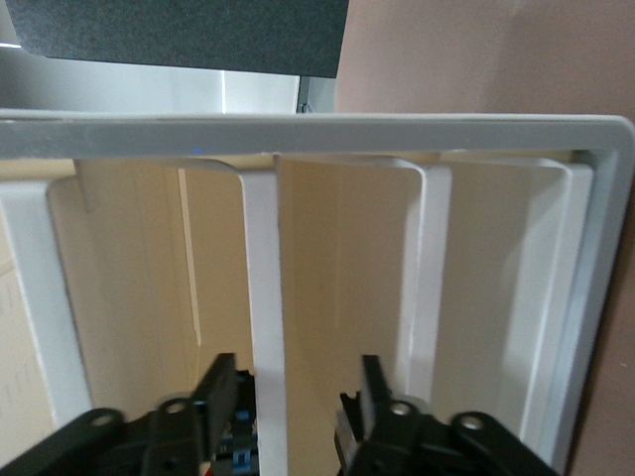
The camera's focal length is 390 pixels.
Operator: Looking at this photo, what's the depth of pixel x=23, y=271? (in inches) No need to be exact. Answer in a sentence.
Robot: Measured from the camera, pixel x=23, y=271 is 4 inches away.
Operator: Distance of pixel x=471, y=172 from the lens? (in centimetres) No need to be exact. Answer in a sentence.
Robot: The depth of pixel x=471, y=172 is 21 centimetres.
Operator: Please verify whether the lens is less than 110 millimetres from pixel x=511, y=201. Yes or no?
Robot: no
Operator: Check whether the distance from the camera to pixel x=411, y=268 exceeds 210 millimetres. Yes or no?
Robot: no
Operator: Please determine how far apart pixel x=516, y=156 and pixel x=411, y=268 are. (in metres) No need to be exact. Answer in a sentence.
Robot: The 3D distance between pixel x=516, y=156 and pixel x=411, y=268 comes to 0.06 metres.
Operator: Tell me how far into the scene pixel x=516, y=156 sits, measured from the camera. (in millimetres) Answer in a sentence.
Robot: Relative to the camera, pixel x=516, y=156 sits at a depth of 159 millimetres.
